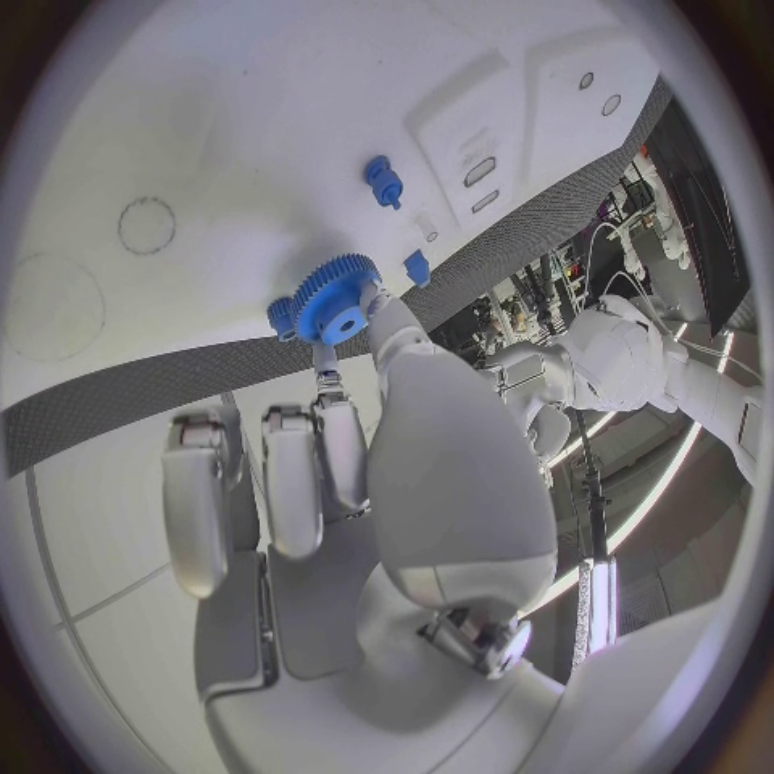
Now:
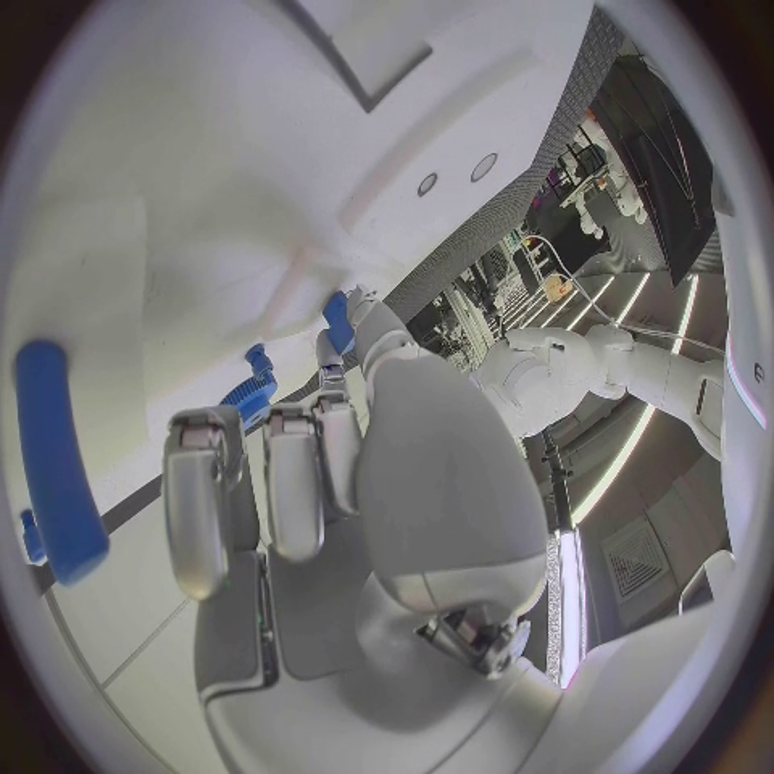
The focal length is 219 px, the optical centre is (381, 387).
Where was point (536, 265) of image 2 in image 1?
[575, 297]
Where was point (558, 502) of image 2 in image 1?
[595, 529]
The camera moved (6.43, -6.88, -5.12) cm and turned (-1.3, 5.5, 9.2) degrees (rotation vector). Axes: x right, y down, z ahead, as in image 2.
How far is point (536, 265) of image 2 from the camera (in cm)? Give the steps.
In image 1: (575, 297)
Lens distortion: too large to triangulate
Depth by eye ≈ 305.0 cm
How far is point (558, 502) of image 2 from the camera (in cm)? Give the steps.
In image 1: (595, 529)
Lens distortion: too large to triangulate
Depth by eye ≈ 51.4 cm
